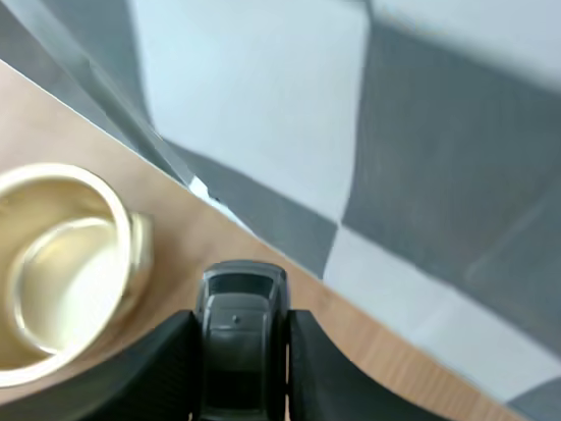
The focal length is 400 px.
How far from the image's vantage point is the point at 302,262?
12.78 inches

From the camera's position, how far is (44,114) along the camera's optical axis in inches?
15.77

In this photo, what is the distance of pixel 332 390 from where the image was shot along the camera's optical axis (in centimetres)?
6.5

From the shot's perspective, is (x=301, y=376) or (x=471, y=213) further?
(x=471, y=213)

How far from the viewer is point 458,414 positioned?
0.274m

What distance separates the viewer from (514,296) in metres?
0.186

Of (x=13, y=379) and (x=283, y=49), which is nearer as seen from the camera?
(x=283, y=49)

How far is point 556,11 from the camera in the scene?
0.087 meters

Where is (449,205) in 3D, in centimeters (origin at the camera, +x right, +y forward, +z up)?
(7.3, 16.9, 0.2)

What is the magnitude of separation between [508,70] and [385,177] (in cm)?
8.6

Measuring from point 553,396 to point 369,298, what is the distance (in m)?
0.126

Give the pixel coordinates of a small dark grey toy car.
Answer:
[237, 367]

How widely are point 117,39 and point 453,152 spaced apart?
233mm

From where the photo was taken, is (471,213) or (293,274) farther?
(293,274)

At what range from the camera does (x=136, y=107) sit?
12.84 inches

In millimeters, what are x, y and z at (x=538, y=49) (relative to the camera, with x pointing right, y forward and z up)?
(63, 96, 40)

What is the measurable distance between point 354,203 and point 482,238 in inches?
2.95

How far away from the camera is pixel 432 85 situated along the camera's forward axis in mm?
127
